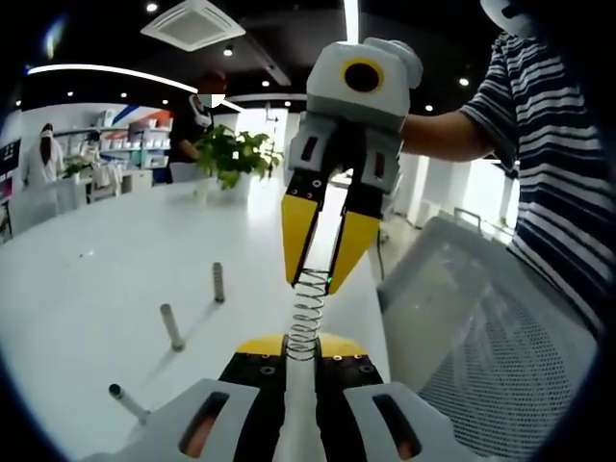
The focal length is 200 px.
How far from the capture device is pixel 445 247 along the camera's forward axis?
0.857 ft

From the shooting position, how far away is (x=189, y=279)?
282 mm

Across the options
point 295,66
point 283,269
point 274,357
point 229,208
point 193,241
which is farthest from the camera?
point 295,66

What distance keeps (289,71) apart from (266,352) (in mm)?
4563

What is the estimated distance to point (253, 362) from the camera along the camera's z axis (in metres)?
0.075

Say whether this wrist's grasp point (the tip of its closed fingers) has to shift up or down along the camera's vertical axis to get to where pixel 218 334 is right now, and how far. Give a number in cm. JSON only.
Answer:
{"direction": "down", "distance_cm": 5.1}

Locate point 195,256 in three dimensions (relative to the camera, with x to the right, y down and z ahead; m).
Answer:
(-0.210, 0.034, 0.351)

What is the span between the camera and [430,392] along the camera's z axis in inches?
5.16

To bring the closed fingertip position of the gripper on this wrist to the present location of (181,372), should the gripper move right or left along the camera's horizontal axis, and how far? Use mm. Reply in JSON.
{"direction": "left", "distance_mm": 123}

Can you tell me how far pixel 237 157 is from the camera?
0.734 meters

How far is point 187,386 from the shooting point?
127 mm

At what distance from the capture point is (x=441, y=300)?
22.2cm

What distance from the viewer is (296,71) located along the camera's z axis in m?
3.081

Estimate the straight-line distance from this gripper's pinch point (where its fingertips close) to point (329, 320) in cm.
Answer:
15.2

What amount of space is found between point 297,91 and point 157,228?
191.19 inches

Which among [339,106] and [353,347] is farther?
[339,106]

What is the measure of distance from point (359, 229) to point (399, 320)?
239mm

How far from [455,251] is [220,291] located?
337mm

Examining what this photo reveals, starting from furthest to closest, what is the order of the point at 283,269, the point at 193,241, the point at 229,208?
1. the point at 229,208
2. the point at 193,241
3. the point at 283,269

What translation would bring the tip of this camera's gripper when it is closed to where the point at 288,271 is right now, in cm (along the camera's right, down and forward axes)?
(-1.2, -4.1, -1.1)

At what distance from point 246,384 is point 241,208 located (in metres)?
0.724

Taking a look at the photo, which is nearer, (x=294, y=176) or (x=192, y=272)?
(x=294, y=176)

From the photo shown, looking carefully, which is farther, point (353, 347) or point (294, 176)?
point (294, 176)

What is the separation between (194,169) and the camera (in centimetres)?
120.4

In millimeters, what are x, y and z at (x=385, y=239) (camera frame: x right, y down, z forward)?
(1303, 10, 3134)

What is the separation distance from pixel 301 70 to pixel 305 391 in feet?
14.768

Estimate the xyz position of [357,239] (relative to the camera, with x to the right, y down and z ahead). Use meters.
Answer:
(0.028, 0.000, 0.108)
